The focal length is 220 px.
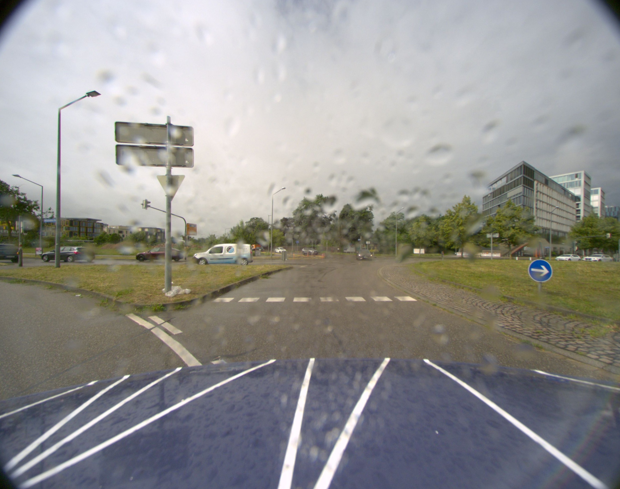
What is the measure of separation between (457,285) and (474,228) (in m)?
44.4

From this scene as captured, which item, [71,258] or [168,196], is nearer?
[168,196]

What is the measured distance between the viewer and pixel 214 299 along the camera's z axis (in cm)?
675

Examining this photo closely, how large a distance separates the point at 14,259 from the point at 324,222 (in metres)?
67.6

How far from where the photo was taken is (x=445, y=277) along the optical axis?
1019cm

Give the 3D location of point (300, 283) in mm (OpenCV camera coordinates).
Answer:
(-410, 1778, 9985)

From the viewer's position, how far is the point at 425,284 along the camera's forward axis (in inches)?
352

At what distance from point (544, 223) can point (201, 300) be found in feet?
368

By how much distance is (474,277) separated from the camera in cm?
1018

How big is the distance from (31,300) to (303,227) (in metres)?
70.3

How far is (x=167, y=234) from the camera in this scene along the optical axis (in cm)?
623

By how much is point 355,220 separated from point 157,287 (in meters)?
52.9

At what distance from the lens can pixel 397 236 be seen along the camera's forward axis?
65.3 meters

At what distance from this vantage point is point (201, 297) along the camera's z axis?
6448 millimetres

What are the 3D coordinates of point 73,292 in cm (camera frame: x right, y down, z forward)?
(-773, 158, 734)

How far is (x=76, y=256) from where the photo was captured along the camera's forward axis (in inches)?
848

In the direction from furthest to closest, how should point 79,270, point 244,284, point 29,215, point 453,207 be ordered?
point 453,207 > point 29,215 > point 79,270 > point 244,284

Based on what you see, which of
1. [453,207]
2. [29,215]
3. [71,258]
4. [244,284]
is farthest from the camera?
[453,207]

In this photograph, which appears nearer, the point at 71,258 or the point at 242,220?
the point at 71,258

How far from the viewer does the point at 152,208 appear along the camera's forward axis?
906 inches

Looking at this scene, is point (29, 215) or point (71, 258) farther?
point (29, 215)

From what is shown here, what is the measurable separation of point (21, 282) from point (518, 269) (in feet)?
80.8

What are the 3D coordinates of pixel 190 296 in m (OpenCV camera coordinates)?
(-3.57, 1.55, 6.68)
